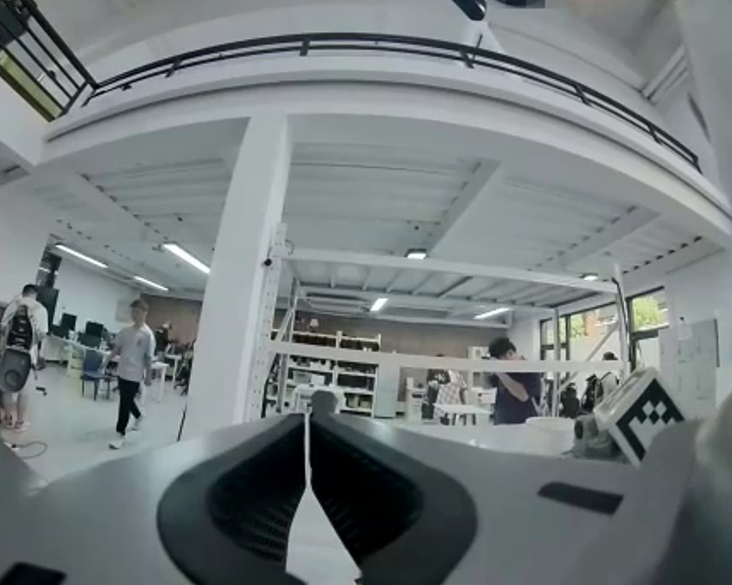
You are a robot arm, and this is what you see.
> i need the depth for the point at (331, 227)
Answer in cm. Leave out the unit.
296
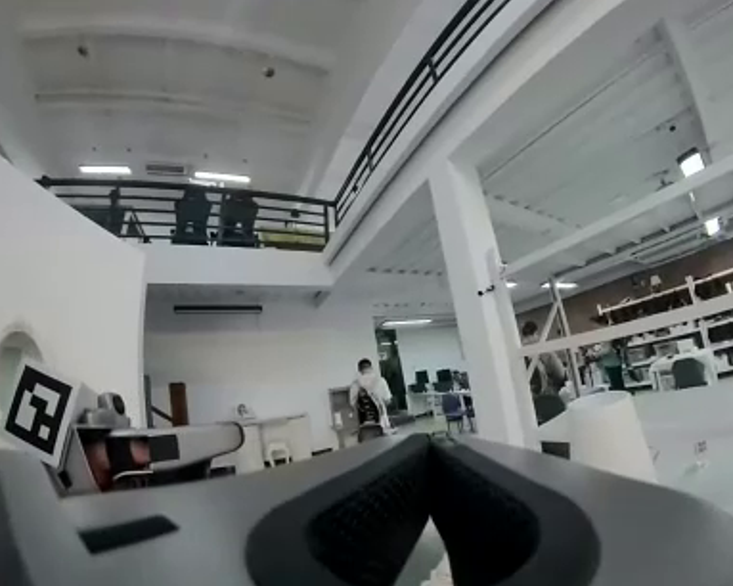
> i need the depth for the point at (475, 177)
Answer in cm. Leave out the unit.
169
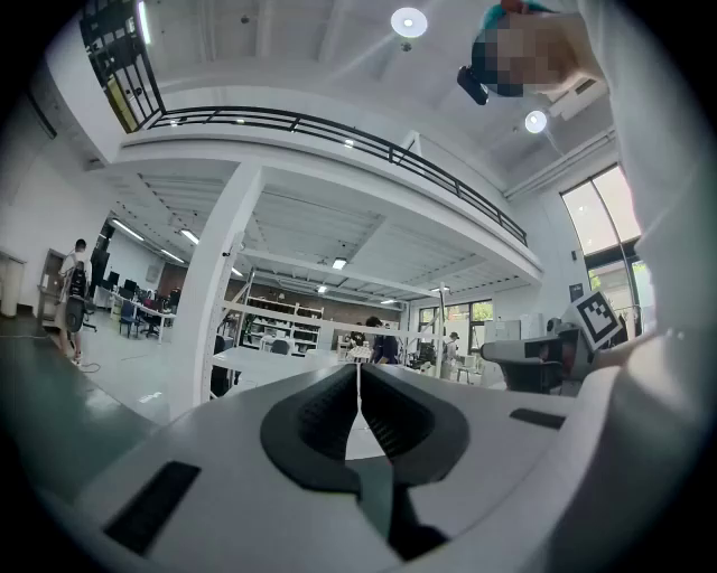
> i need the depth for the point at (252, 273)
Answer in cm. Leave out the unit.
163
